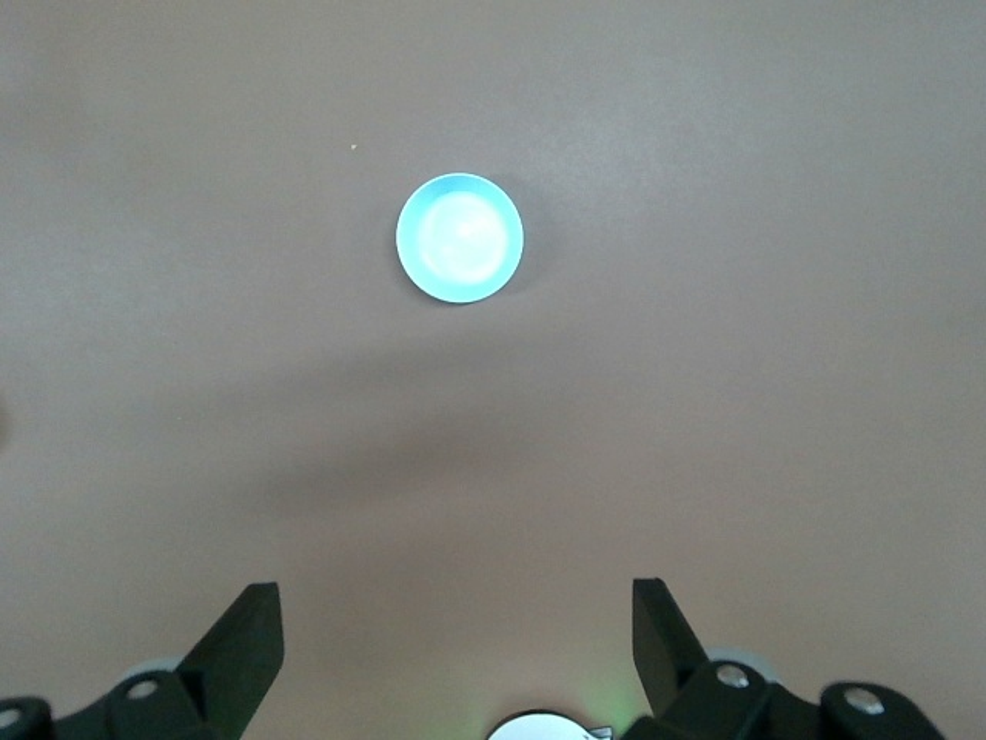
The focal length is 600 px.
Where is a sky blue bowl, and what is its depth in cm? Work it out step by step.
Location: (459, 230)
Opposite edges: (414, 192), (504, 283)
Size in the image = √((504 − 414)² + (283 − 192)²) = 128 px
Real size ≈ 12.2 cm
Distance = focal length × real size ÷ size in the image = 600 × 12.2 ÷ 128 = 57.2 cm
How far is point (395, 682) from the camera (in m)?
0.713
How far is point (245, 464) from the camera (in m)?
0.657
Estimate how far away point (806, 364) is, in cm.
62.8
